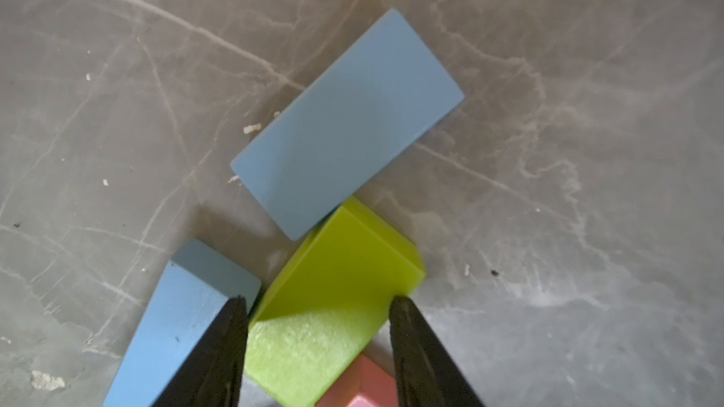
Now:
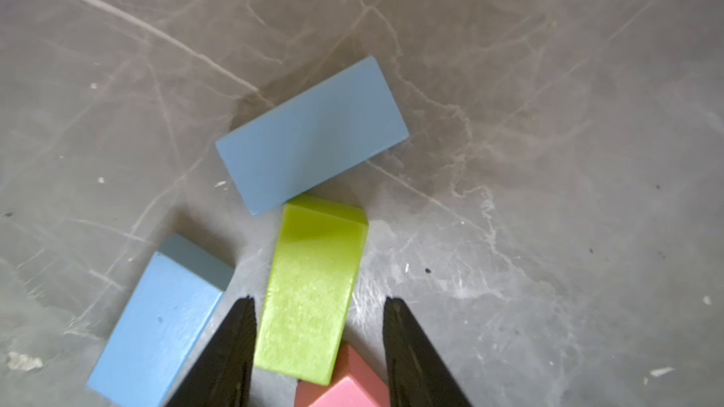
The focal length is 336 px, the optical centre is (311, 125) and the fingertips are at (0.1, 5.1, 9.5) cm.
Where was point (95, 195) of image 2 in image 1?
[101, 199]
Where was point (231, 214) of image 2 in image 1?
[248, 213]
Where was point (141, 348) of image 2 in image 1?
[157, 369]
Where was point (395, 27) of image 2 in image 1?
out of view
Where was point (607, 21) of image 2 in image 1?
out of view
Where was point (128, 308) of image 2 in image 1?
[142, 323]
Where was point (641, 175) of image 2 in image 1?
out of view
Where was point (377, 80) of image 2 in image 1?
[410, 37]
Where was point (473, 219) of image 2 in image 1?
[553, 204]
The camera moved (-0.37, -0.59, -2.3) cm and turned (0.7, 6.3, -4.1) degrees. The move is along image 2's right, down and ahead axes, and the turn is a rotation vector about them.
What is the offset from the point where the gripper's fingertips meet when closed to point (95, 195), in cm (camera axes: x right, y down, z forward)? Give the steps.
Same point in image 1: (101, 199)
Lens distortion: small
Corrected for the turn = (101, 199) rotated by (-0.7, -6.3, 4.1) degrees = (39, 192)
Parallax in x = 39 - 95 = -56 px
Pixels from centre = 39 - 311 = -272 px
Depth = (focal length * move right - pixels from centre * move ahead) / parallax = (336 * (-0.37) - (-272) * (-2.3)) / (-56) = (-124.32 - 625.6) / (-56) = -749.92 / (-56) = 13.4 cm
Right of the camera ≈ -8.7 cm
Down from the camera ≈ 2.6 cm
Offset = (right, down, depth) - fingertips = (-8.7, 2.6, 13.4) - (0.1, 5.1, 9.5) = (-8.8, -2.5, 3.9) cm
Would closing now pinch that exact spot? no
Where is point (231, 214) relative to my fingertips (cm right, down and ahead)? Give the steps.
Same point in image 1: (248, 213)
Lens distortion: small
Corrected for the turn = (248, 213) rotated by (-0.7, -6.3, 4.1) degrees = (202, 214)
Parallax in x = 202 - 231 = -29 px
Pixels from centre = 202 - 311 = -109 px
Depth = (focal length * move right - pixels from centre * move ahead) / parallax = (336 * (-0.37) - (-109) * (-2.3)) / (-29) = (-124.32 - 250.7) / (-29) = -375.02 / (-29) = 12.9 cm
Right of the camera ≈ -3.1 cm
Down from the camera ≈ 3.2 cm
Offset = (right, down, depth) - fingertips = (-3.1, 3.2, 12.9) - (0.1, 5.1, 9.5) = (-3.2, -1.9, 3.4) cm
Would closing now pinch that exact spot? no
